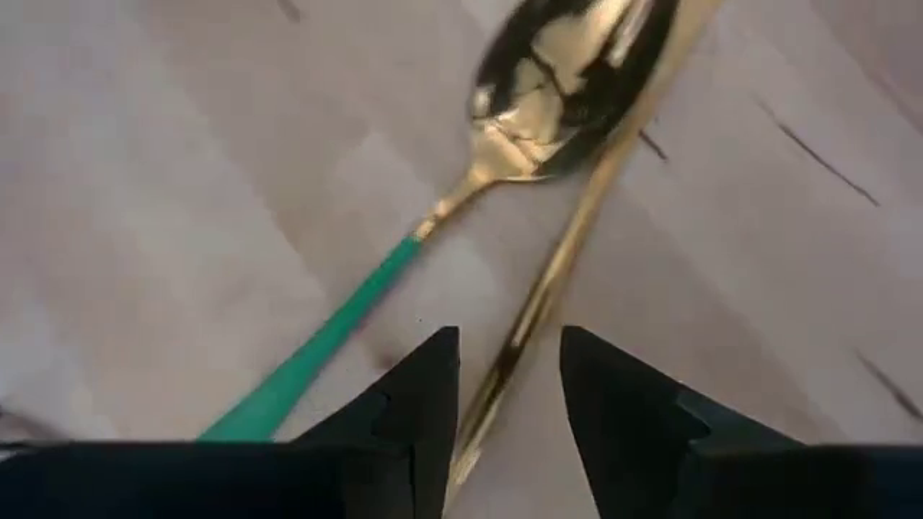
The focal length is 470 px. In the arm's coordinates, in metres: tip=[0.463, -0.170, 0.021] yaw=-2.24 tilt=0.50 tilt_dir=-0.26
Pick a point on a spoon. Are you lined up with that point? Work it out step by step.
Spoon: pixel (566, 67)
Where the gripper would land: (519, 338)
Gap right in the image ≈ 0.014 m
Gap up in the image ≈ 0.076 m
Image right, in the arm's axes = (cos(yaw), sin(yaw)) = (cos(-2.24), sin(-2.24)) = (-0.620, -0.784)
Image up, in the arm's axes = (-sin(yaw), cos(yaw)) = (0.784, -0.620)
Move = gap right · image right + gap up · image up = 0.014 · (-0.620, -0.784) + 0.076 · (0.784, -0.620) = (0.051, -0.058) m
New position = tip + move = (0.463, -0.170) + (0.051, -0.058) = (0.514, -0.228) m
Length of the move = √(0.051² + (-0.058)²) = 0.077 m
Lined up (within 0.02 m)? 0.077 ≥ 0.02, so no
